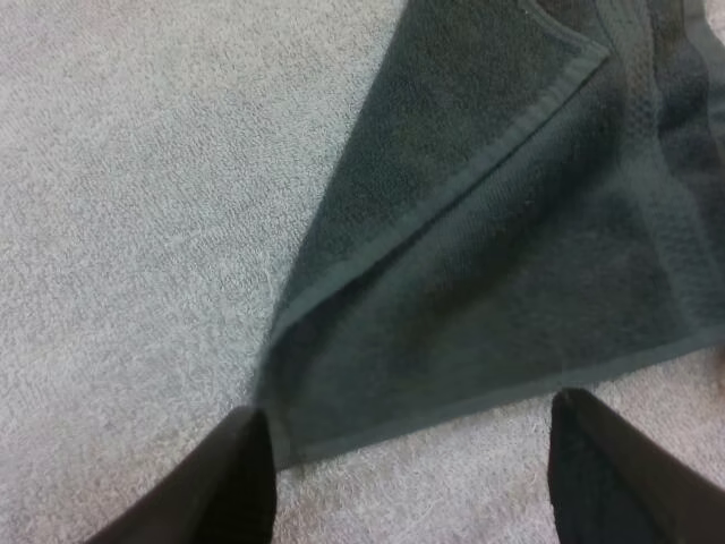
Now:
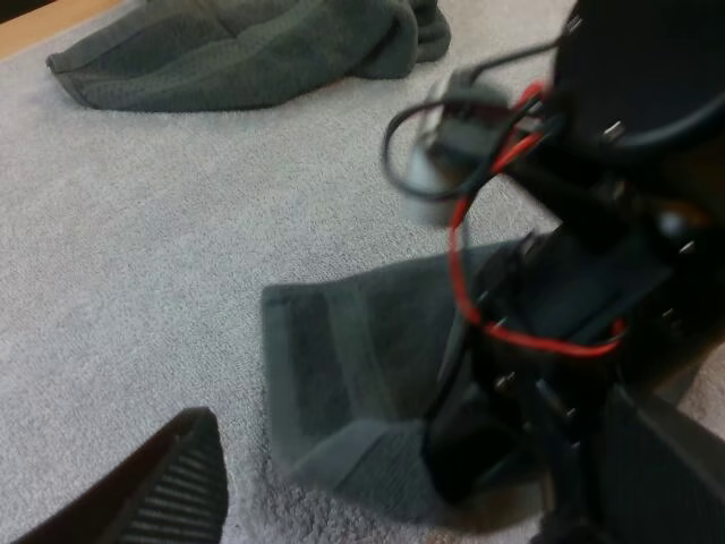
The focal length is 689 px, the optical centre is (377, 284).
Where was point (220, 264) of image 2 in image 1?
[264, 20]
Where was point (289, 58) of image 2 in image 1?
out of view
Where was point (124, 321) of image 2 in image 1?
[144, 77]
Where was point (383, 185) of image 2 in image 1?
out of view
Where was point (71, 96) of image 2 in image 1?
out of view
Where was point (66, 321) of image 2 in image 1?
[74, 69]
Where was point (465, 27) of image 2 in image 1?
out of view
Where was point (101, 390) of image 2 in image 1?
[115, 158]
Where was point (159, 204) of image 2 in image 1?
out of view
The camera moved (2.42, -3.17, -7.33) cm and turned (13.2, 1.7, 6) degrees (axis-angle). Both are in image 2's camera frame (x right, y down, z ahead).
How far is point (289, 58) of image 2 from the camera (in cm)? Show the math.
In image 1: out of view, so can't triangulate
Depth by eye ≈ 52.5 cm
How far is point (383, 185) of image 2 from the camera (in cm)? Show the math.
In image 1: out of view, so can't triangulate
Depth by eye ≈ 50.6 cm
